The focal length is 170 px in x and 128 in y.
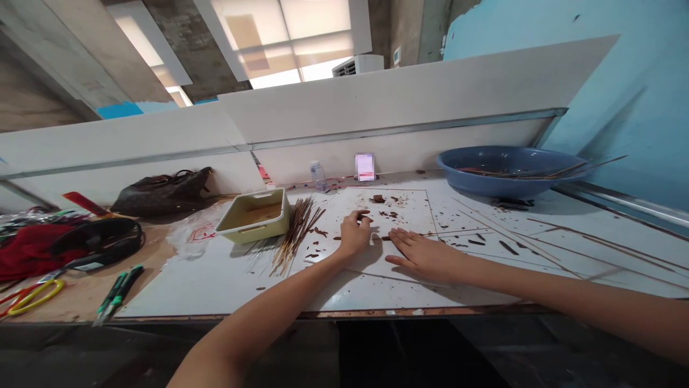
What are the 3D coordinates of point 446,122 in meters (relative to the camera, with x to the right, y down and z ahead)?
(0.400, -0.355, 0.627)

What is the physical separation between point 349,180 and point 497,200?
573 mm

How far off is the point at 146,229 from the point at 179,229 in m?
0.385

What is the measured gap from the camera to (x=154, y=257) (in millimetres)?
544

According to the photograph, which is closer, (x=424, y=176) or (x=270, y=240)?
(x=270, y=240)

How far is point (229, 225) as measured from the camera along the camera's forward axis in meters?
0.609

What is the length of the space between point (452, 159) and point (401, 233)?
0.563 meters

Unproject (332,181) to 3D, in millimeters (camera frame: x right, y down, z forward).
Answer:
(-40, -84, 863)

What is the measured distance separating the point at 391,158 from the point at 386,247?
1.883 ft

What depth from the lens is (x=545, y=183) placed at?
52.5 centimetres

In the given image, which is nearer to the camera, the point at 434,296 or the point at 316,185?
the point at 434,296

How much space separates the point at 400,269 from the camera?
34.8 centimetres

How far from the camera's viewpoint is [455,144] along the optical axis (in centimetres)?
73.5

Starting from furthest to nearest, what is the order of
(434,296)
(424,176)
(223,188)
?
1. (223,188)
2. (424,176)
3. (434,296)

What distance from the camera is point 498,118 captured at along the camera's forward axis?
0.642m

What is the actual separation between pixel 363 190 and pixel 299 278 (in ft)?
1.654

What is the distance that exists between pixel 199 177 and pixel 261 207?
424 mm

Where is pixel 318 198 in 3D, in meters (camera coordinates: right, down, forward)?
(-0.097, 0.029, 0.712)

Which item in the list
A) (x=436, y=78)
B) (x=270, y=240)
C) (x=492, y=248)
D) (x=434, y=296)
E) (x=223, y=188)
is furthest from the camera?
(x=223, y=188)

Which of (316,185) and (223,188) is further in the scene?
(223,188)

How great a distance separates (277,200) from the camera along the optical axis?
0.685m

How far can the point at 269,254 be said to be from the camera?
0.458 meters

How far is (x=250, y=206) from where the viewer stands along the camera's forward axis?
668mm
